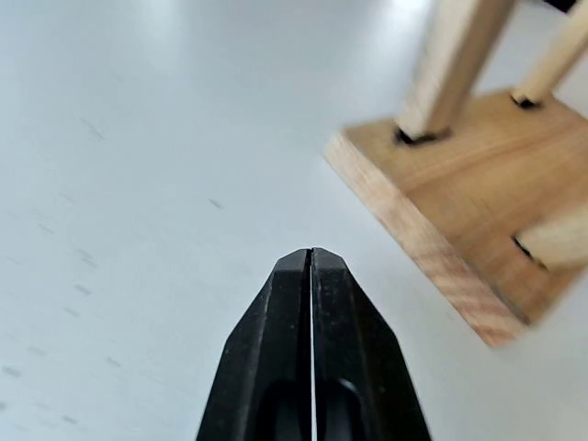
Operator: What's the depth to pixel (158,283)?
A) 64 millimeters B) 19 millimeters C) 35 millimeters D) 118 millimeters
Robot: D)
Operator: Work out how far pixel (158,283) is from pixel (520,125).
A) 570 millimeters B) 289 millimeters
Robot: B)
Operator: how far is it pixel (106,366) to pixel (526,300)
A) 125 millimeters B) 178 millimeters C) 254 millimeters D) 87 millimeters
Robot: B)
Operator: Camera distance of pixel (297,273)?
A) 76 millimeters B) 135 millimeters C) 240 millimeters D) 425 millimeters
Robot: A)
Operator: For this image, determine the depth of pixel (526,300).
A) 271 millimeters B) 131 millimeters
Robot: B)
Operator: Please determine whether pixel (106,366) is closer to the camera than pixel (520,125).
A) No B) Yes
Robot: B)
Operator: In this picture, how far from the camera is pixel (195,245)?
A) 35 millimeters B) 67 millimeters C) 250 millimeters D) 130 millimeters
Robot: D)
